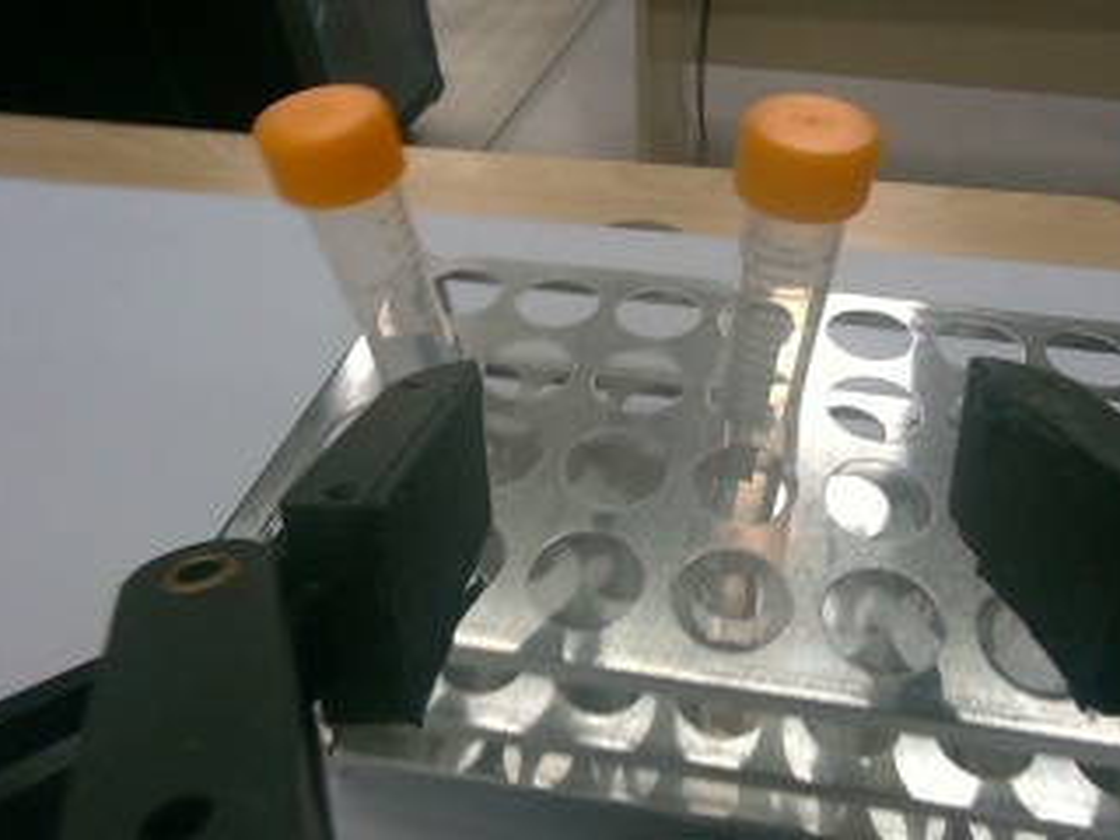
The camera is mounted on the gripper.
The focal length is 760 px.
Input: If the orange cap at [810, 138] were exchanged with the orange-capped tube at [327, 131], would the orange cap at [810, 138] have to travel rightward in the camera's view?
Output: no
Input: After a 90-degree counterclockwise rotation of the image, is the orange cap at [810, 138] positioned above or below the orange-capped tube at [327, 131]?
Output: above
